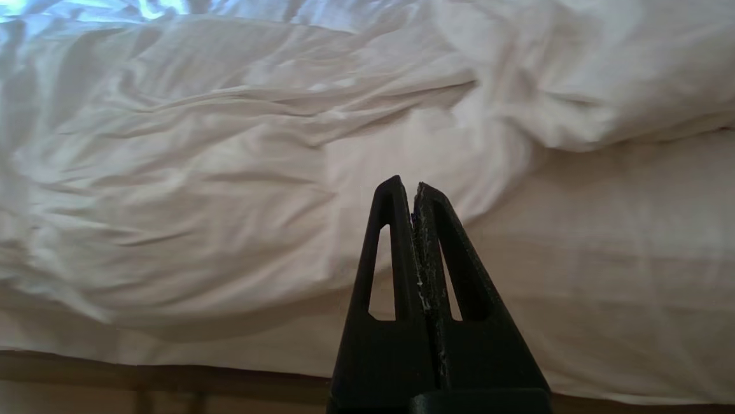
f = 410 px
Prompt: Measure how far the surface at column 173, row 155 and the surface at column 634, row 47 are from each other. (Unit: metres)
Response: 0.402 metres

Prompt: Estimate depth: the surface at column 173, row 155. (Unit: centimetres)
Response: 40.1 centimetres

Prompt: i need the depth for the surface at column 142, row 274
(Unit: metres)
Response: 0.371 metres

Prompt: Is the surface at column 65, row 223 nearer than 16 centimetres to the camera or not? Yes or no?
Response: no

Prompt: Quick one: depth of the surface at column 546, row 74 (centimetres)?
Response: 34.0 centimetres

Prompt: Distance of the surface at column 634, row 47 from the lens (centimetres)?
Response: 30.6 centimetres

